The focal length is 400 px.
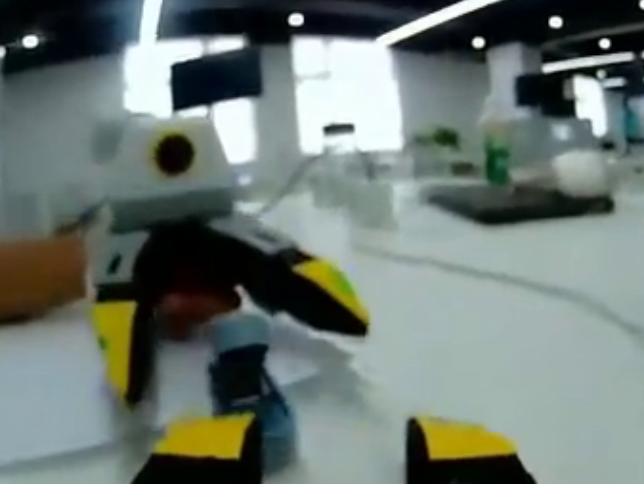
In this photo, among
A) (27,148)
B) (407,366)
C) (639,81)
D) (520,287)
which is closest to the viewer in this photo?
(407,366)

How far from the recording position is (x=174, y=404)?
0.594 ft

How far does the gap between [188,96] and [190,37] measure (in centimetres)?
264.0

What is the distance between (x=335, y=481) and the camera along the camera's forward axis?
125 mm

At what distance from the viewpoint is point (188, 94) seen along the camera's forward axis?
221.4cm

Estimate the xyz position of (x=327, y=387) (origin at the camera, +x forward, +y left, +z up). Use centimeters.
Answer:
(19.0, -0.3, -7.1)

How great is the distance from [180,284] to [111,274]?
0.222 feet

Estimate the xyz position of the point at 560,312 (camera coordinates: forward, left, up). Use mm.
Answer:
(227, -154, -46)

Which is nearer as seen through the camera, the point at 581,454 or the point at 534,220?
the point at 581,454

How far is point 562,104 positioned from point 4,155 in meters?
6.021

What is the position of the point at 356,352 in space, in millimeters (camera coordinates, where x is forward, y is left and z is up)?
(222, -19, -62)

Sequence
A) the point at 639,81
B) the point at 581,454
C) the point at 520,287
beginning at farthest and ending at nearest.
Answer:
1. the point at 639,81
2. the point at 520,287
3. the point at 581,454

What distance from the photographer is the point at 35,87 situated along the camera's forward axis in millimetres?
3528

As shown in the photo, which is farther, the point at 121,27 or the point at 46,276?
the point at 121,27

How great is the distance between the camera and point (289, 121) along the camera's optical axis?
4725 millimetres

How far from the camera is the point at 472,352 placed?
20.3 centimetres

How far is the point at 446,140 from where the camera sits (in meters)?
4.035

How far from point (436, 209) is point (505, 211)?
0.651 ft

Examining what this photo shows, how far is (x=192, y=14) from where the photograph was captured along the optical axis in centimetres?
412.7

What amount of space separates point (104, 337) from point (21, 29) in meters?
4.535

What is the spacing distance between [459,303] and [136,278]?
0.688ft

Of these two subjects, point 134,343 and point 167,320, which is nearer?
point 134,343

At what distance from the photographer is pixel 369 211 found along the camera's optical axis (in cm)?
61.0
